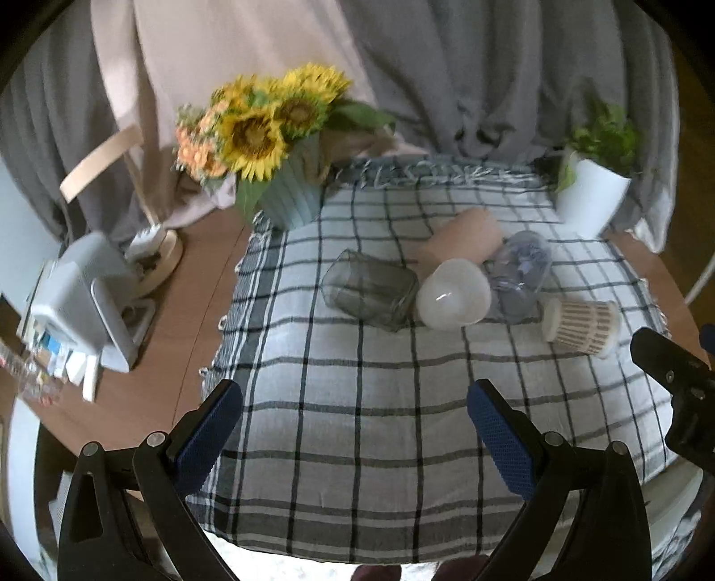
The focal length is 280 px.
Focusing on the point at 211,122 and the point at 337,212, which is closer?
the point at 211,122

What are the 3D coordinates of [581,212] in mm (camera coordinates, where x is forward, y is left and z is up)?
(343, -405, 163)

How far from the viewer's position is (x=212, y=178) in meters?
0.29

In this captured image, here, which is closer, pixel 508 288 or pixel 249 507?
pixel 249 507

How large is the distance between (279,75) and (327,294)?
0.40 metres

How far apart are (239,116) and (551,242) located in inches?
19.43

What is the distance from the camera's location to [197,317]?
1.194 ft

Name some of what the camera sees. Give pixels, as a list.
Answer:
- white projector (85,304)

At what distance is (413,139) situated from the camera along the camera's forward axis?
0.50m

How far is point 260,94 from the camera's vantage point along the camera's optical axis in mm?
247

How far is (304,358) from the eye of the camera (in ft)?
0.99

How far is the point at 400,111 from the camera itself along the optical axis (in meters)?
0.45

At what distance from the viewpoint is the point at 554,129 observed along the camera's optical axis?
15.13 inches

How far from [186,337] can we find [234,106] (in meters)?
0.32

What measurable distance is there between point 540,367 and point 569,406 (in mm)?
59

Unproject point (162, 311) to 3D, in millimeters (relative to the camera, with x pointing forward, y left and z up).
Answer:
(384, 324, -13)

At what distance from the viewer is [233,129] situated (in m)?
0.25

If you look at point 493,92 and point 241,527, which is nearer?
point 241,527
